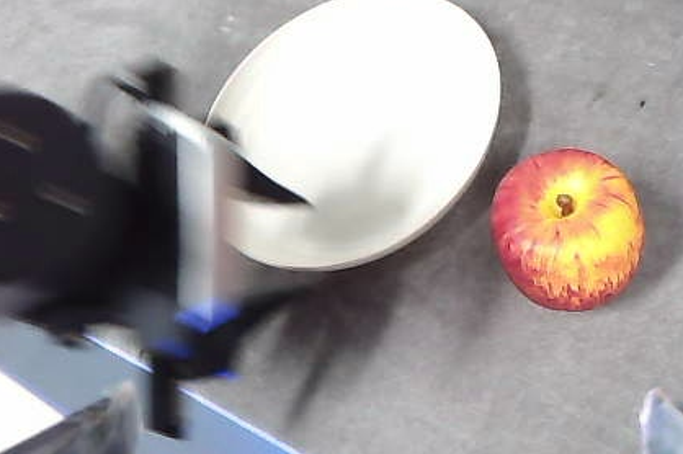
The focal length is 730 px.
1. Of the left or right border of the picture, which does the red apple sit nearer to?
Right
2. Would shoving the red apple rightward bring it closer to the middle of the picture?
No
